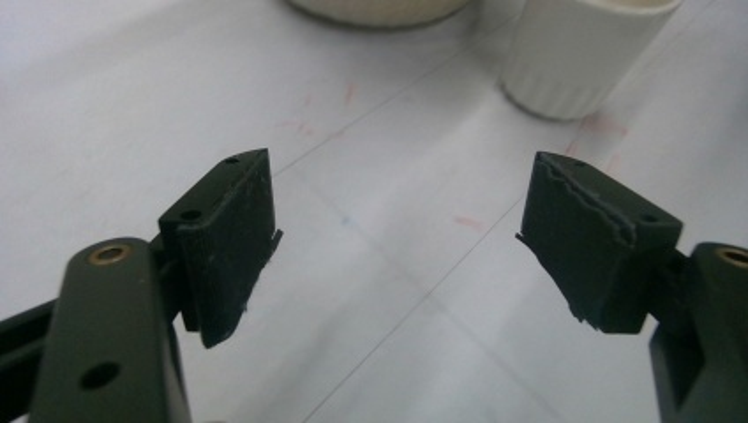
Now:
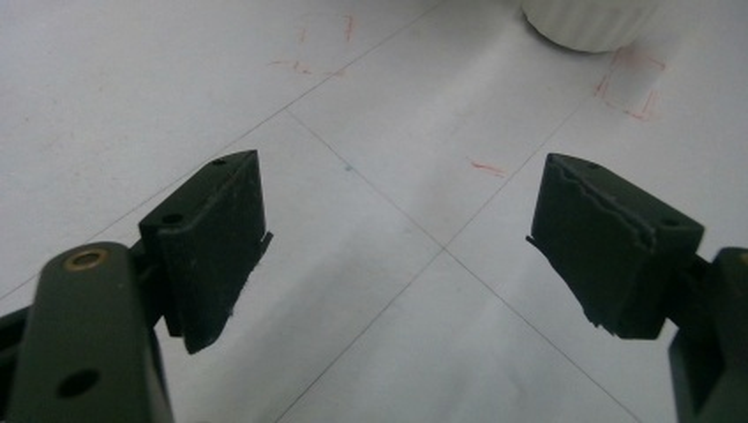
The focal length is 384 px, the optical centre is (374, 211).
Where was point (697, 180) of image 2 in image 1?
hidden
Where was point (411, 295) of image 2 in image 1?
[399, 336]
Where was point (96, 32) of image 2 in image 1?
[126, 94]
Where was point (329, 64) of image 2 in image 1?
[330, 126]
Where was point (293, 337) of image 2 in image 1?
[293, 373]
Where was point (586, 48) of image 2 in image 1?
[556, 116]
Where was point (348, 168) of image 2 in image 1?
[345, 220]
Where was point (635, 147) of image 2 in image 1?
hidden
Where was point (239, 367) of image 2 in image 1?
[244, 400]
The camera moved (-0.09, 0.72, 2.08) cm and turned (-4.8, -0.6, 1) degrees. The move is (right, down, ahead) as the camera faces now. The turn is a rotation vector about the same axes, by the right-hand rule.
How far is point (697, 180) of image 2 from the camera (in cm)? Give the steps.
Same point in image 1: hidden, so can't triangulate
Depth by eye ≈ 16.3 cm
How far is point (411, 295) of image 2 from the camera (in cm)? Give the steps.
Same point in image 1: (399, 336)
Lens distortion: small
Without the rotation = (399, 336) rotated by (4.8, 0.6, -1) degrees = (404, 301)
Parallax in x = 404 − 411 = -7 px, too small to triangulate
Depth by eye ≈ 13.5 cm
